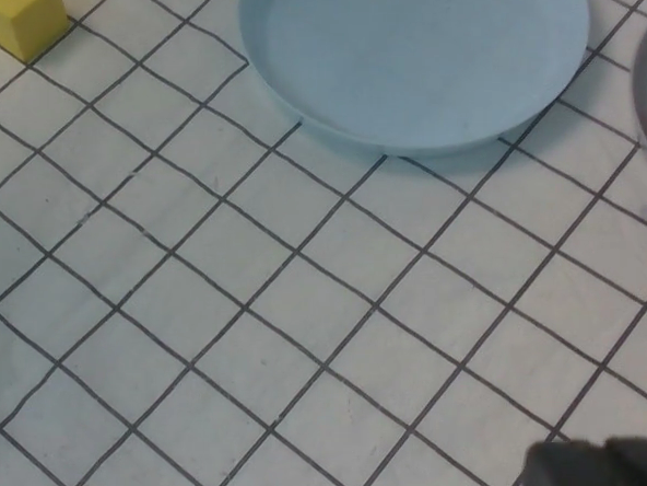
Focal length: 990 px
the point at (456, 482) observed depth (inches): 17
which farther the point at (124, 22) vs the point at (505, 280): point at (124, 22)
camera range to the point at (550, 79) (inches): 22
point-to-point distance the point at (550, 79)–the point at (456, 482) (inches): 9
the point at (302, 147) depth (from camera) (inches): 21
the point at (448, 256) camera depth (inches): 20
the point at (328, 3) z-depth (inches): 23
